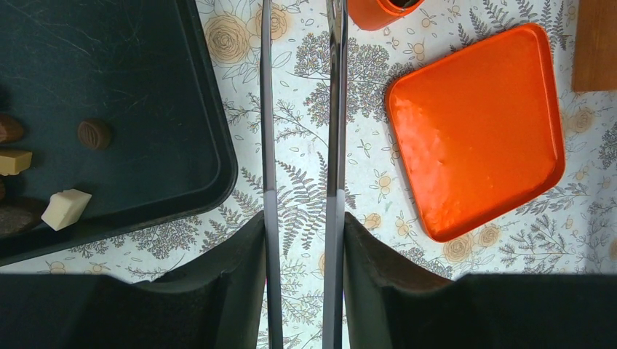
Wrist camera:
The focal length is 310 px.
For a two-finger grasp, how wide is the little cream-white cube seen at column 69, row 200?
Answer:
25 millimeters
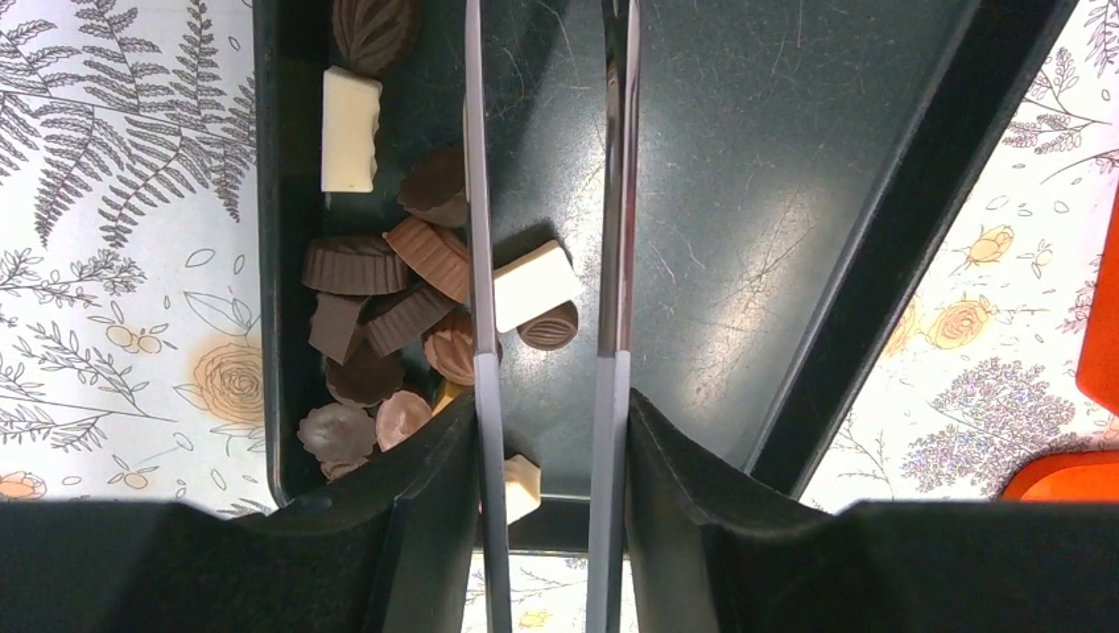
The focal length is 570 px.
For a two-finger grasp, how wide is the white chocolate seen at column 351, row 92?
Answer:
16 millimeters
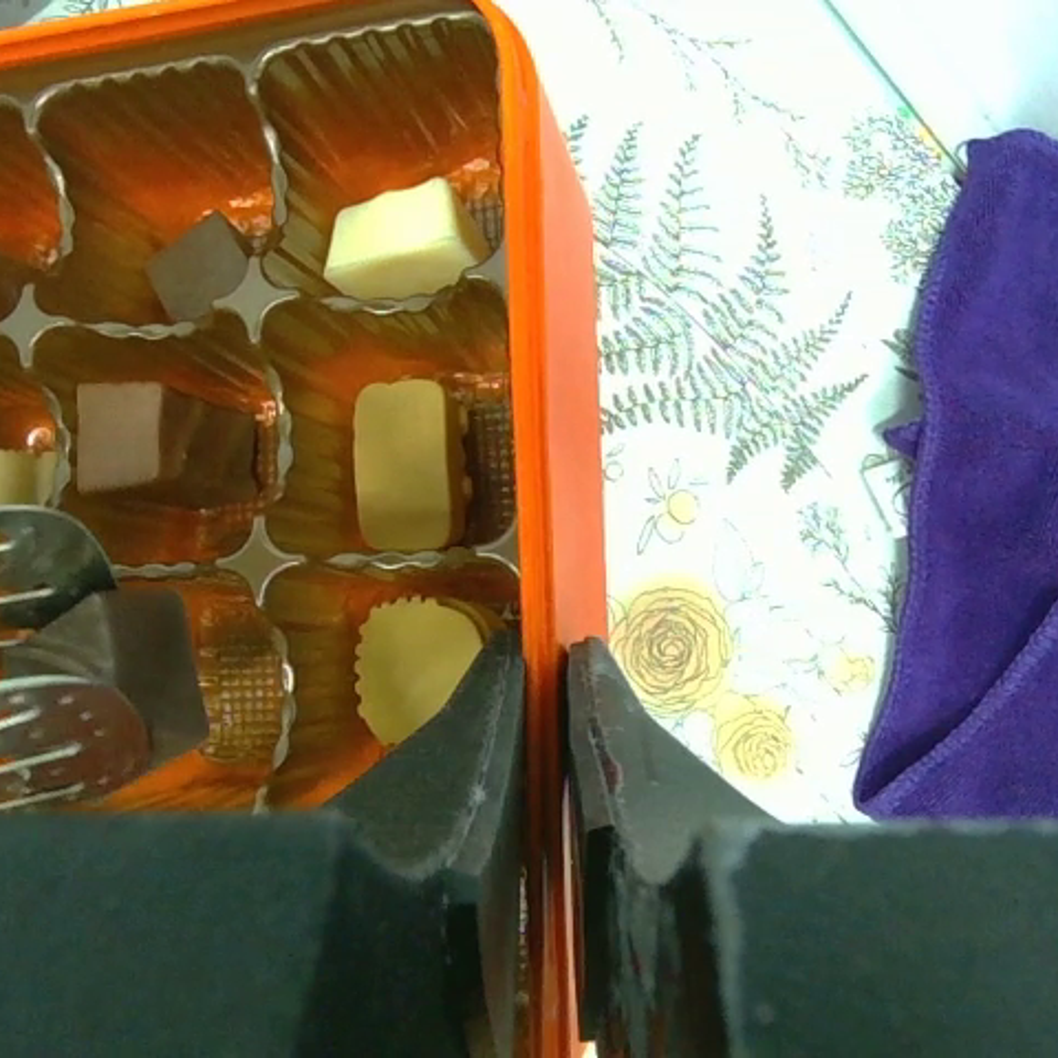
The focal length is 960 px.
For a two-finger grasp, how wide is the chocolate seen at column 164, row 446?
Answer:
20 millimeters
